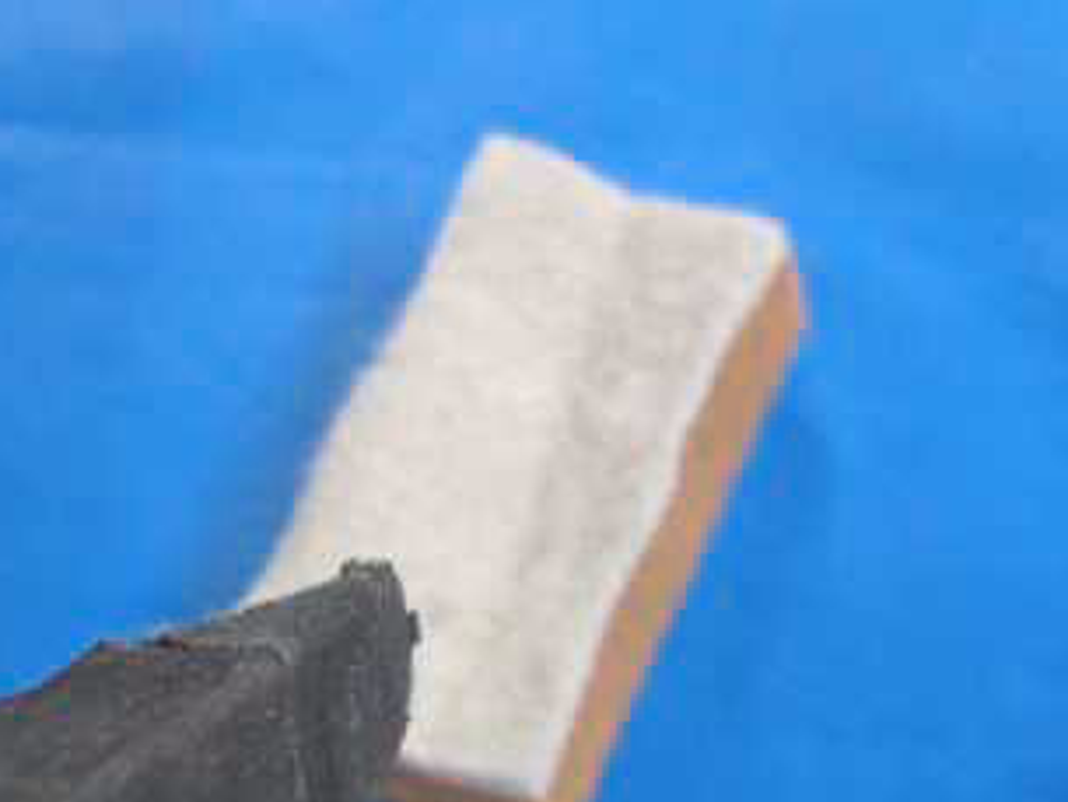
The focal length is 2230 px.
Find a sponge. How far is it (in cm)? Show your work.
Pixel: (558, 464)
Opposite edges: (346, 405), (699, 566)
Size in pixels = √((699 − 346)² + (566 − 405)²) = 388 px
True size ≈ 6.2 cm
Depth = focal length × true size / size in pixels = 2230 × 6.2 / 388 = 35.6 cm
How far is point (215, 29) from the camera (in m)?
0.399
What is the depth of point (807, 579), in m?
0.359
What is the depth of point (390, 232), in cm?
38.3
